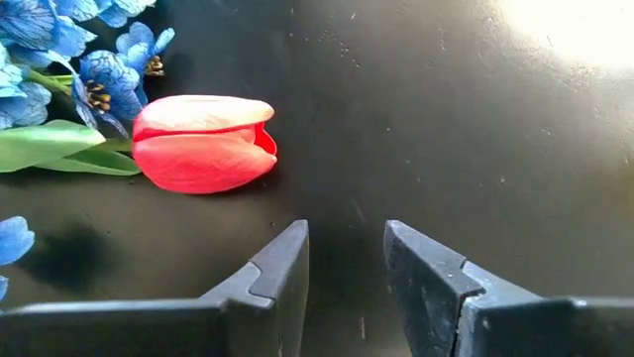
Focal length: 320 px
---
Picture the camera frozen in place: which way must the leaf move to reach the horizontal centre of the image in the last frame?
Right
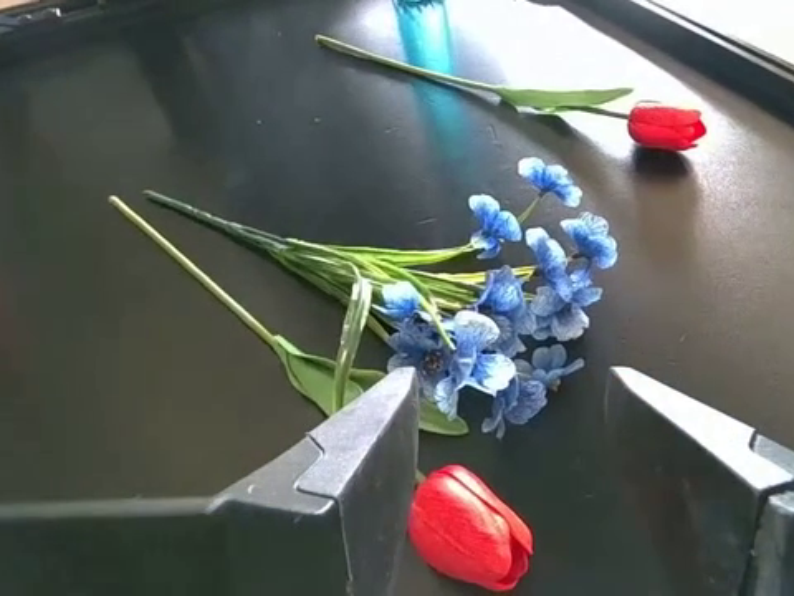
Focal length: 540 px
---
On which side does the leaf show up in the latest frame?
Right
